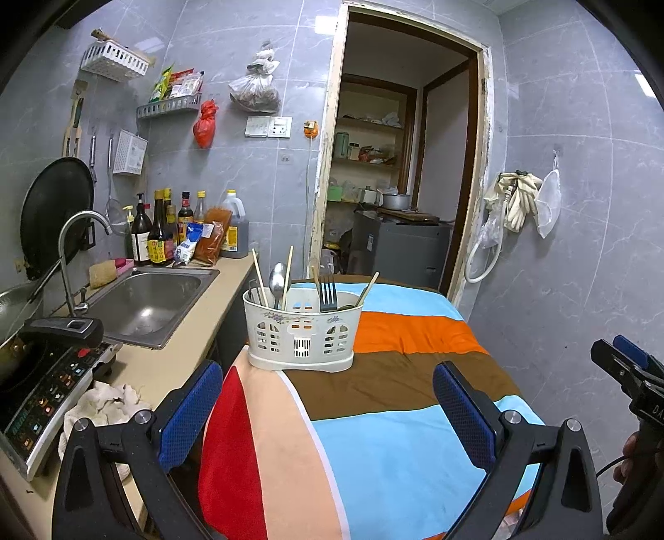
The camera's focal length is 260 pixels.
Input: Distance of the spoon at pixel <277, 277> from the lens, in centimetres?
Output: 41.9 cm
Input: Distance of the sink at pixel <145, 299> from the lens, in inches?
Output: 28.1 in
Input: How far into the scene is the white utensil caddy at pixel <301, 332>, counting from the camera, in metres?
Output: 0.382 m
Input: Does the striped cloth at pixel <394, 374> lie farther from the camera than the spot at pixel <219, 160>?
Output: nope
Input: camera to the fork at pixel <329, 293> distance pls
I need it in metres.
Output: 0.355 m
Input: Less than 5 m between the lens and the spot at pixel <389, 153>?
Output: yep
